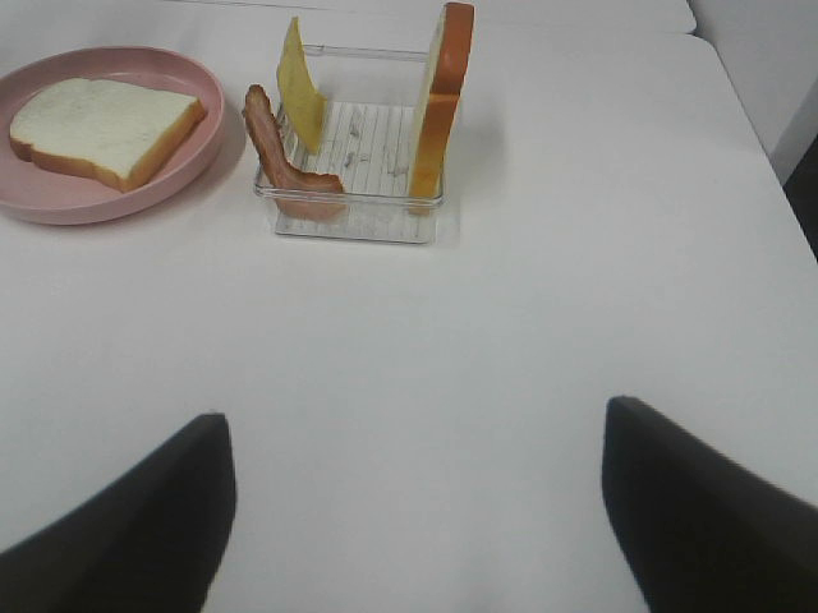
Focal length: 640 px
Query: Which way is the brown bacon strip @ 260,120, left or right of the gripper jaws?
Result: left
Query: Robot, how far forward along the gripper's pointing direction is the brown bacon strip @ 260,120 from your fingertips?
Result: 35.0 centimeters
